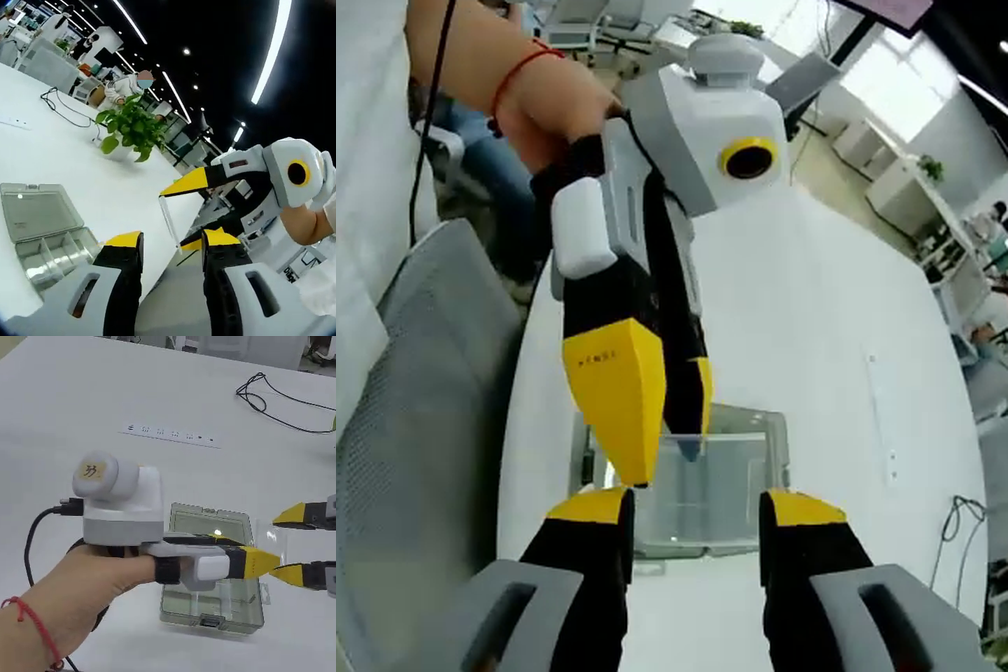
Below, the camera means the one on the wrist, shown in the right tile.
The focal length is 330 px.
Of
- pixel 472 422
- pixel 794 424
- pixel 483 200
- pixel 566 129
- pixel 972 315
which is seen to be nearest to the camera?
pixel 566 129

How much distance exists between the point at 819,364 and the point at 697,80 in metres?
0.468

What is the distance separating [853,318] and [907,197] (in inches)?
136.10

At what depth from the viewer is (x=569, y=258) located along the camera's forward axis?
0.099m

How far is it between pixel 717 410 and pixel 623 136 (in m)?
0.290

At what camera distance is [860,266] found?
2.361 ft

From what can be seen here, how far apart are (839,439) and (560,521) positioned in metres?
0.469

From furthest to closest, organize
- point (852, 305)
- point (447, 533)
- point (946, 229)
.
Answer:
point (946, 229) > point (852, 305) > point (447, 533)

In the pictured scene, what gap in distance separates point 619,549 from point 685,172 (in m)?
0.148

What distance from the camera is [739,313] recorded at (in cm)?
47.4

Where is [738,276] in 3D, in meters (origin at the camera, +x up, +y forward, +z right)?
(0.095, 0.512, 0.103)

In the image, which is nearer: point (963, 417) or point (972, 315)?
point (963, 417)

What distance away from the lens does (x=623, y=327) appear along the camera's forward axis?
97 millimetres

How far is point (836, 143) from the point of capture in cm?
369.4

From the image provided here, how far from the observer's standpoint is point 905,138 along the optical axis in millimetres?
3524

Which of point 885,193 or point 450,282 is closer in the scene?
point 450,282

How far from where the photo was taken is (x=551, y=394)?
323 mm

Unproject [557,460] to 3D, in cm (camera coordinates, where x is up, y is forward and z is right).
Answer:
(-11.9, 29.4, -11.3)

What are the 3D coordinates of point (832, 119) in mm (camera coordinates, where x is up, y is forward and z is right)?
(3181, 3656, 2240)

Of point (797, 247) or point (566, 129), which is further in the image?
point (797, 247)

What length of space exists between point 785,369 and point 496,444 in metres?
0.386

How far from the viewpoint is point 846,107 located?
342.7 cm

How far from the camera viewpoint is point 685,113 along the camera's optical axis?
110 mm
